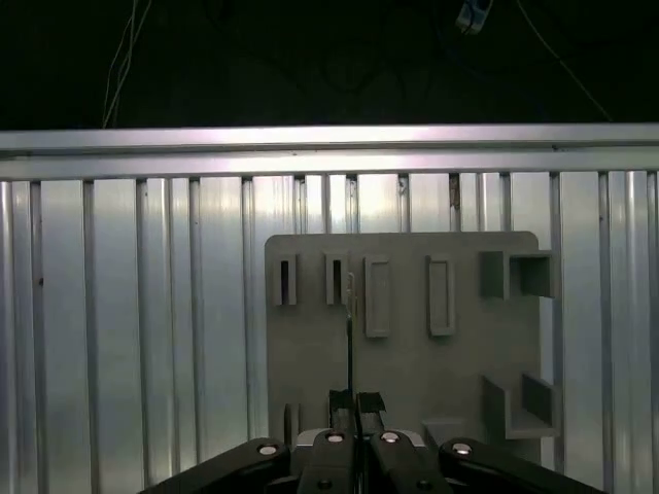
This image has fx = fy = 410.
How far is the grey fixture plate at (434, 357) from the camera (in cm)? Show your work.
Physical size ≈ 20.5 cm
Opposite edges: (268, 340), (538, 337)
Size in pixels = √((538 - 268)² + (340 - 337)²) = 270 px
Distance from the camera = focal length × physical size / size in pixels = 410 × 20.5 / 270 = 31.1 cm
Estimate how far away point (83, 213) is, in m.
0.307
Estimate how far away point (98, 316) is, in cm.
30.5
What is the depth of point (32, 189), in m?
0.307
